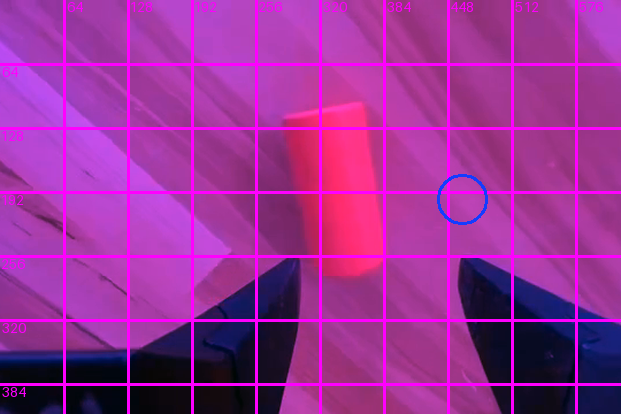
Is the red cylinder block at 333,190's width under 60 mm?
Yes.

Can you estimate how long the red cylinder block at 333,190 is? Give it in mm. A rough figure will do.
Roughly 63 mm at its longest.

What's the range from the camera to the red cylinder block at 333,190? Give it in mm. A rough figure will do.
The camera is 136 mm from the red cylinder block at 333,190.

